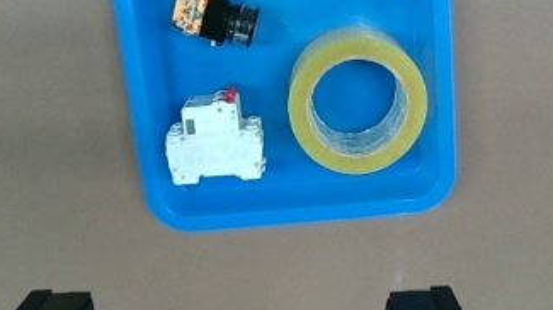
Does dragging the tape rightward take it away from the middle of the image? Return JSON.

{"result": "yes"}

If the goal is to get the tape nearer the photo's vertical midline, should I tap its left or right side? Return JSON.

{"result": "right"}

